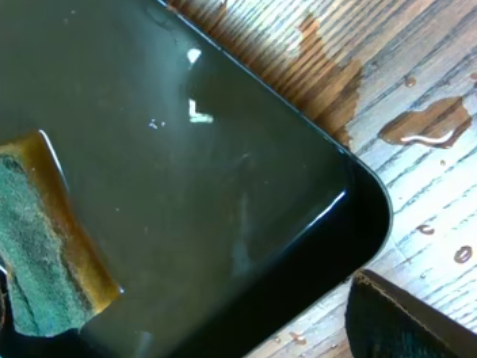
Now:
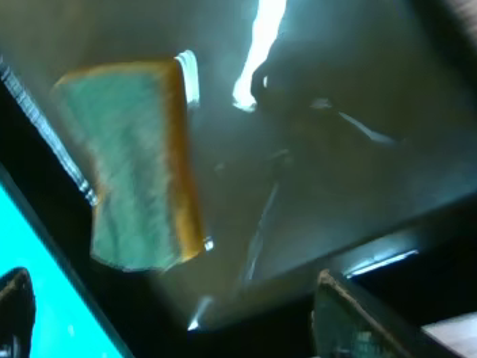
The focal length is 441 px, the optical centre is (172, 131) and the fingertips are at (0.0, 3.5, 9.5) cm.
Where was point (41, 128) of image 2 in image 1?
out of view
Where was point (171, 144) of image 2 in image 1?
[51, 210]
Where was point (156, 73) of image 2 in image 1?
[13, 153]
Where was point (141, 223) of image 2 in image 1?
[46, 290]
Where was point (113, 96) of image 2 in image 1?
out of view
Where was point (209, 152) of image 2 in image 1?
[92, 206]
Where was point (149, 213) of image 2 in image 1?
[51, 279]
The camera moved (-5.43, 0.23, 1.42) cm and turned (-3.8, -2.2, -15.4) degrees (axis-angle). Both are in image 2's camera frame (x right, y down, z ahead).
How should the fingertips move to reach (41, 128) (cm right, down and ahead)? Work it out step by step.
Match in image 1: out of view, so can't triangulate
Depth ≈ 23.6 cm
Right of the camera = (x - centre x) × depth / focal length = (41 - 172) × 23.6 / 441 = -7.0 cm
Down from the camera = (y - centre y) × depth / focal length = (128 - 131) × 23.6 / 441 = -0.2 cm
From the fingertips = (right, down, depth) - fingertips = (-7.0, -0.2, 23.6) - (0.0, 3.5, 9.5) = (-7.0, -3.7, 14.1) cm
Is that point where the fingertips would close? no
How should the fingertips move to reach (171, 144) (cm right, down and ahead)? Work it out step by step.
Match in image 1: (51, 210)
Lens distortion: small
Without the rotation = (51, 210) rotated by (3.8, 2.2, 15.4) degrees = (57, 148)
Shift in x = 57 - 171 = -114 px
Pixels from centre = 57 - 172 = -115 px
Depth = (focal length × move right - pixels from centre × move ahead) / shift = (441 × (-5.43) - (-115) × 1.42) / (-114) = (-2394.63 - (-163.3)) / (-114) = -2231.33 / (-114) = 19.6 cm
Right of the camera = (x - centre x) × depth / focal length = (171 - 172) × 19.6 / 441 = 0.0 cm
Down from the camera = (y - centre y) × depth / focal length = (144 - 131) × 19.6 / 441 = 0.6 cm
From the fingertips = (right, down, depth) - fingertips = (0.0, 0.6, 19.6) - (0.0, 3.5, 9.5) = (0.0, -2.9, 10.1) cm
Is that point where the fingertips would close? no
